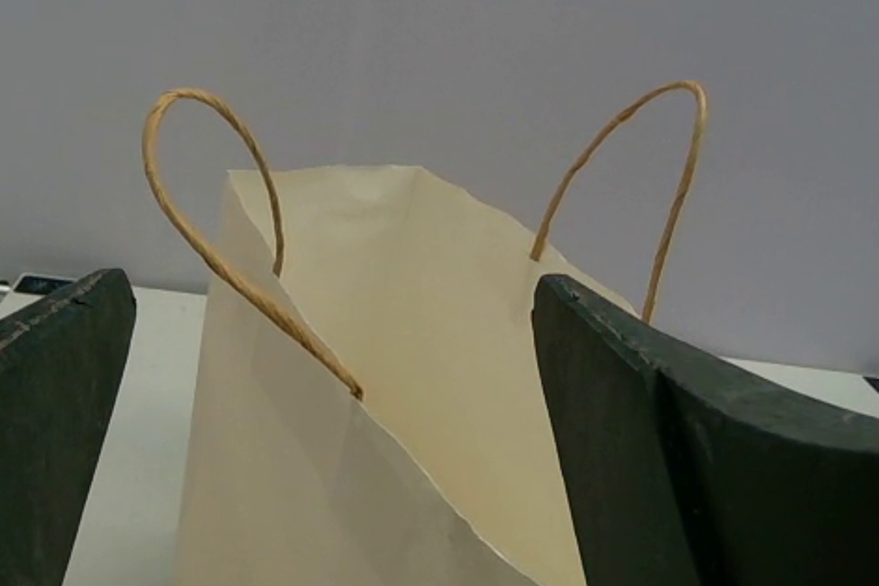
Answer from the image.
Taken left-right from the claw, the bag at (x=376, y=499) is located 1 cm to the right.
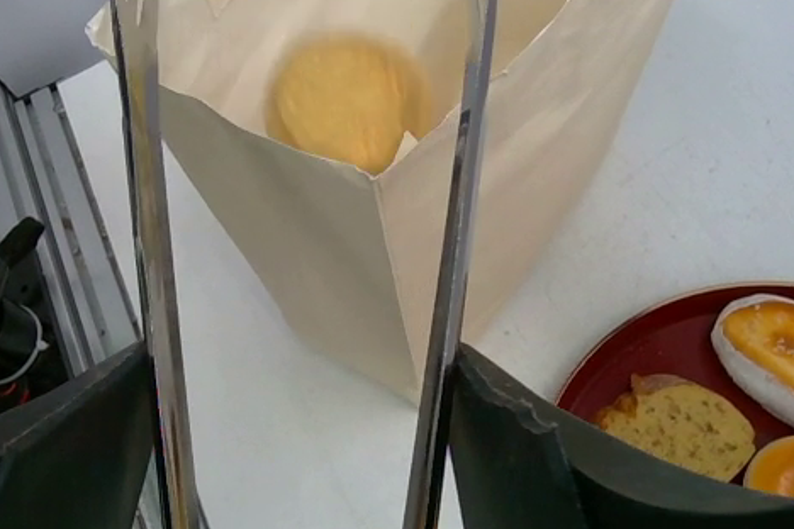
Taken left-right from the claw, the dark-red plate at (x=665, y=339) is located 23 cm to the right.
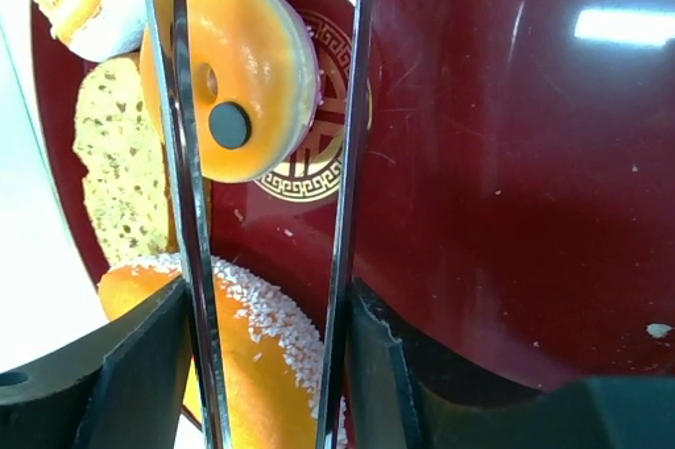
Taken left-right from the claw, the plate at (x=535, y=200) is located 8 cm to the right.
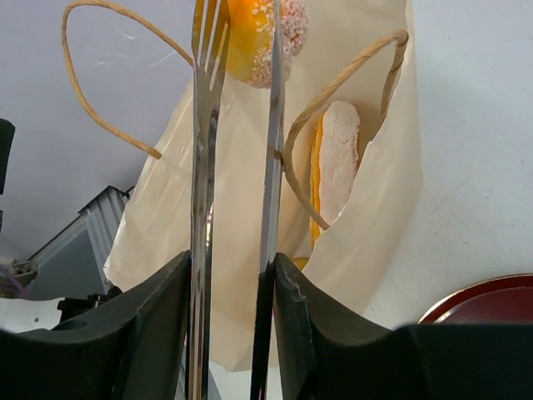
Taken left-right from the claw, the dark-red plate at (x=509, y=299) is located 29 cm to the right.
